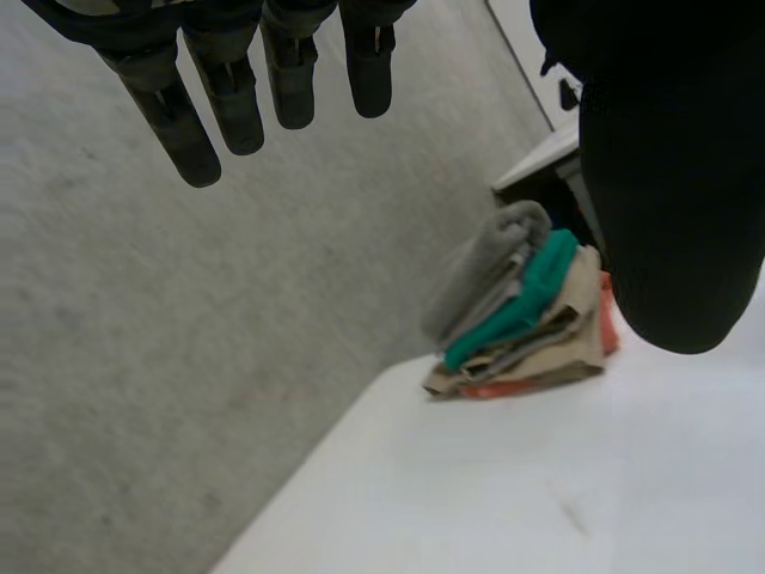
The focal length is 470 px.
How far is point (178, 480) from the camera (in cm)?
65.3
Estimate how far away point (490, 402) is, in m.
0.622
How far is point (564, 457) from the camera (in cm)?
45.2
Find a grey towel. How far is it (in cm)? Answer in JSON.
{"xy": [482, 263], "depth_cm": 57.9}
